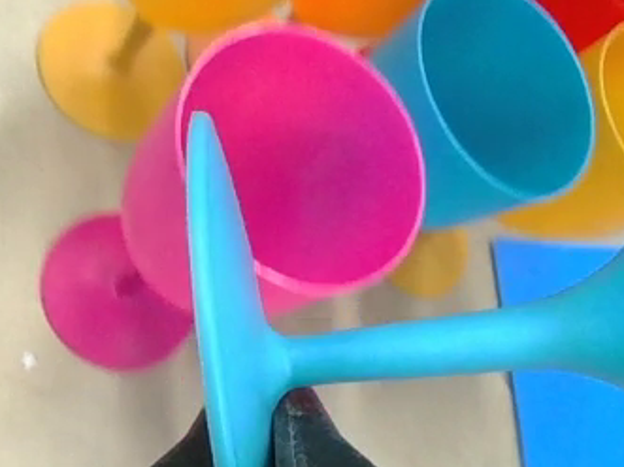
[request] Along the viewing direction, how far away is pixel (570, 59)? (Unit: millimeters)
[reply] Looks like 320 mm.
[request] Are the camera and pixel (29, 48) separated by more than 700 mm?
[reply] no
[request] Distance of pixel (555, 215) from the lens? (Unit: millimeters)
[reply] It's 365 mm away.
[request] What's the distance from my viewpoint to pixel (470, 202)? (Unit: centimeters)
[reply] About 29 cm from the camera.
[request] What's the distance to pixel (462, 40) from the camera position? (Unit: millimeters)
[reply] Around 330 mm.
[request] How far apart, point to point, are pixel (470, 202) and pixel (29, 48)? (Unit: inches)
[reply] About 9 in.
